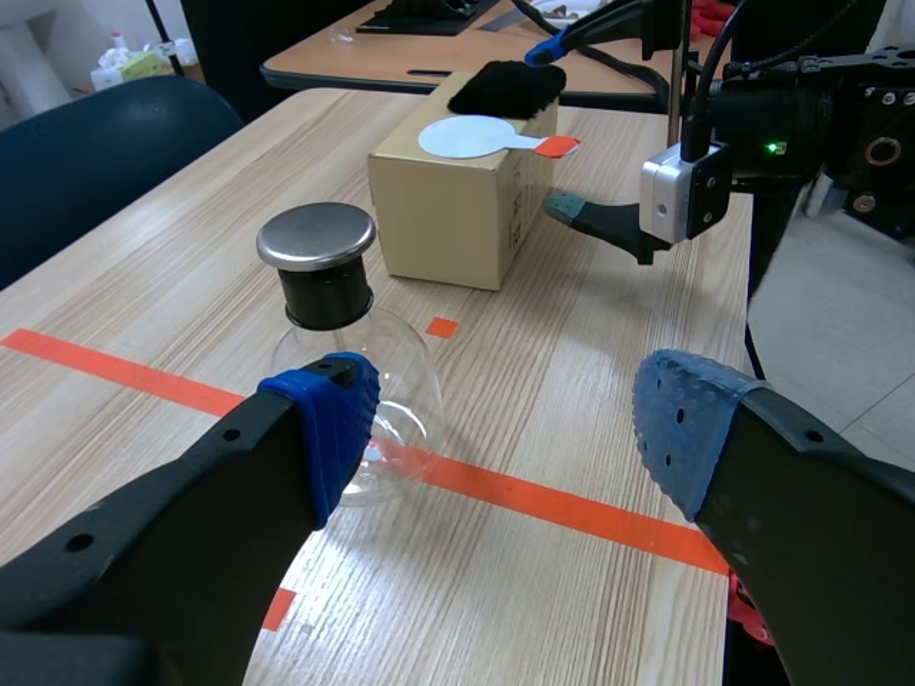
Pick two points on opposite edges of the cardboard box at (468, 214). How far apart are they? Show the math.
Physical span ≈ 13.1 cm
Edges: (392, 132), (511, 261)
Span in pixels = √((511 - 392)² + (261 - 132)²) = 176 px
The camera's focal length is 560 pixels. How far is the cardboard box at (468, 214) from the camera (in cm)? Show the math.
Depth = focal length × physical span / span in pixels = 560 × 13.1 / 176 = 41.7 cm
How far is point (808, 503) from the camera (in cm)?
8.4
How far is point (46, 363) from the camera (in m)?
0.41
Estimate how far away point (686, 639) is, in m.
0.25
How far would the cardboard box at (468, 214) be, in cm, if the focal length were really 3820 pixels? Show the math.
Depth = focal length × physical span / span in pixels = 3820 × 13.1 / 176 = 284.3 cm
